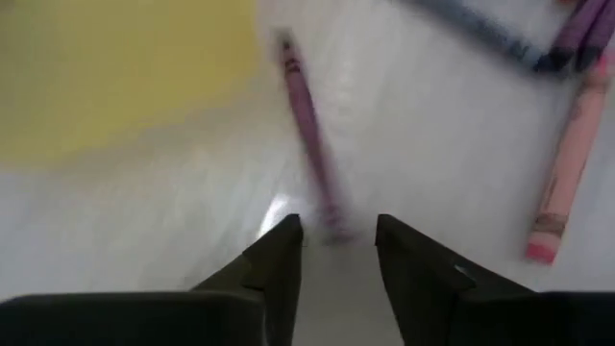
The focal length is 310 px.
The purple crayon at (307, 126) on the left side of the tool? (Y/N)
Y
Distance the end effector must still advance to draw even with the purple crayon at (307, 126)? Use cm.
2.7
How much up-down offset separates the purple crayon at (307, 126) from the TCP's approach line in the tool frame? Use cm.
up: 3.2
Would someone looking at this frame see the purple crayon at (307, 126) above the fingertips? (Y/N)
Y
